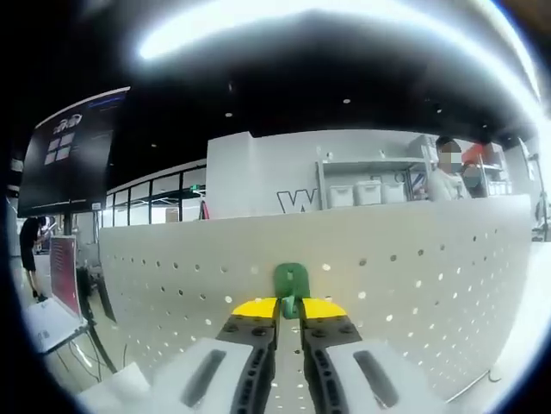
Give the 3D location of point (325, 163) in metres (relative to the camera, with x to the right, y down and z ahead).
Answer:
(0.440, -0.564, 2.044)

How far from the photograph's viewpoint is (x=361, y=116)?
8.038 ft

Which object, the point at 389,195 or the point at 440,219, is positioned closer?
the point at 440,219

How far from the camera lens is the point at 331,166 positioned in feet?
6.968

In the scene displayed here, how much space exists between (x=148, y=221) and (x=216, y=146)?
279.9cm

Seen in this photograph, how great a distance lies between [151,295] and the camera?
13.7 cm

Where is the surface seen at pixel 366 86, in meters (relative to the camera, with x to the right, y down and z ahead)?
(1.048, -1.660, 1.831)

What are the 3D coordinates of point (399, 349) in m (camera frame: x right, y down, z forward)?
(0.102, 0.125, 0.105)

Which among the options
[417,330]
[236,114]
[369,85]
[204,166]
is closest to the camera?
[417,330]

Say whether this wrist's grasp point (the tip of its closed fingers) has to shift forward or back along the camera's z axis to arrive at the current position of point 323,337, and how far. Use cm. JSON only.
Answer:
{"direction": "back", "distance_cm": 6.4}

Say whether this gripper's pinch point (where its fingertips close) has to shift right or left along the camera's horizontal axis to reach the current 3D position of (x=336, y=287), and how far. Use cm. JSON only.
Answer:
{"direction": "right", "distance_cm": 2.3}

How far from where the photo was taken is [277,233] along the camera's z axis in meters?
0.124

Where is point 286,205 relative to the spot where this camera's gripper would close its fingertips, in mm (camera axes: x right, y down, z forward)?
(-25, -147, 2549)

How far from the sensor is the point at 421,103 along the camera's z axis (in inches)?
74.06

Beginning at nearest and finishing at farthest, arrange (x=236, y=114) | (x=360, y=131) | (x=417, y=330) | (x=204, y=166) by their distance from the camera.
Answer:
(x=417, y=330)
(x=236, y=114)
(x=360, y=131)
(x=204, y=166)

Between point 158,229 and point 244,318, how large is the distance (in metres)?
0.122

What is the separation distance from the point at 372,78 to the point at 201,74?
6.847 feet

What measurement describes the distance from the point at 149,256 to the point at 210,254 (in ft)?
0.258

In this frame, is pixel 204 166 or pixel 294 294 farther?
pixel 204 166

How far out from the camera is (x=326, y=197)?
6.784ft

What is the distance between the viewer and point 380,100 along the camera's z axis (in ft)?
6.673

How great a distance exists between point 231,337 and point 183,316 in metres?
0.116

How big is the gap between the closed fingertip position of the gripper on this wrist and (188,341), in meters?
0.133

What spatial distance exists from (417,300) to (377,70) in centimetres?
248.3

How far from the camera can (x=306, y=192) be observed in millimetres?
2652

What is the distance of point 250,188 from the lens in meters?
2.600
